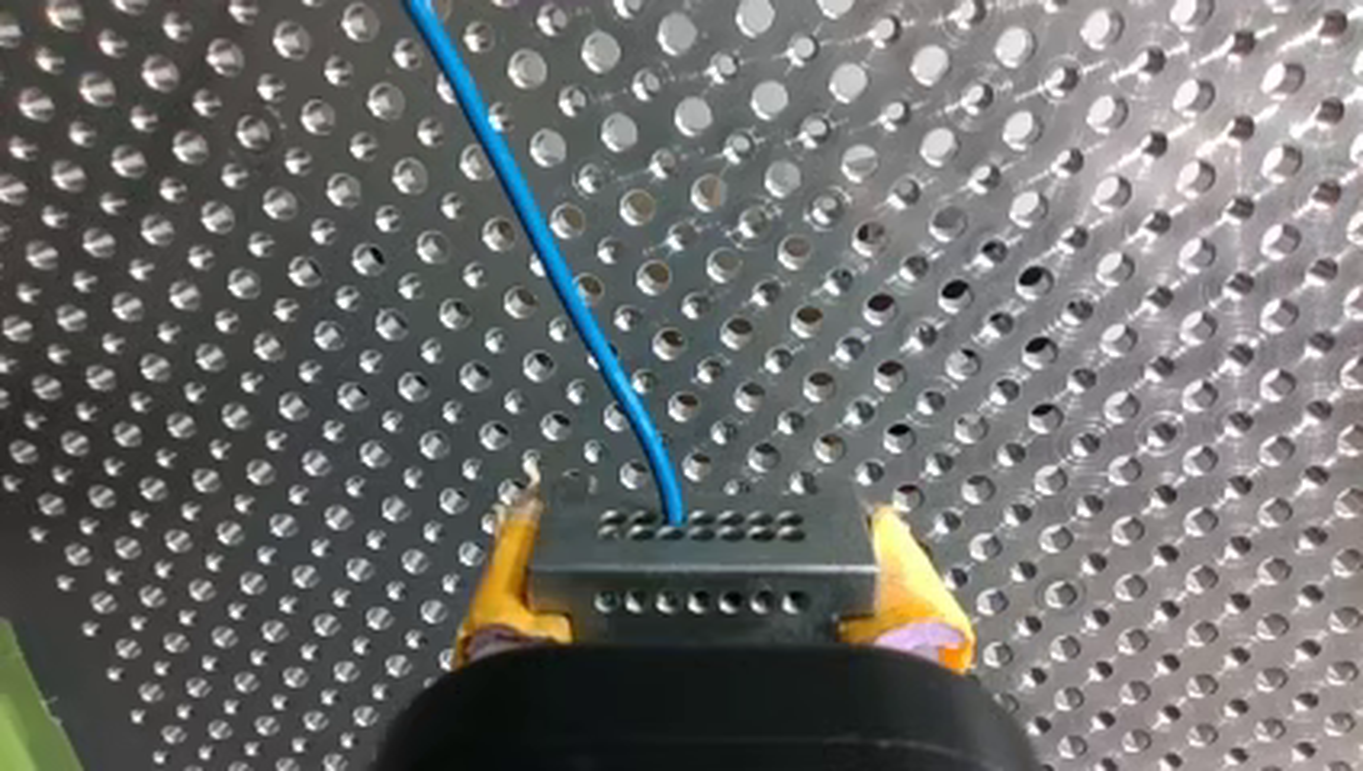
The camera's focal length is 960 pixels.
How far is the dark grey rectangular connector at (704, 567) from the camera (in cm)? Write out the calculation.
Physical size ≈ 4.1 cm
Opposite edges: (535, 557), (875, 579)
Size in pixels = √((875 - 535)² + (579 - 557)²) = 341 px
Depth = focal length · physical size / size in pixels = 960 · 4.1 / 341 = 11.5 cm
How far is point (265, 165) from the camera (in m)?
0.271
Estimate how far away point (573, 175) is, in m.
0.261
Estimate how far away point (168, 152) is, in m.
0.272
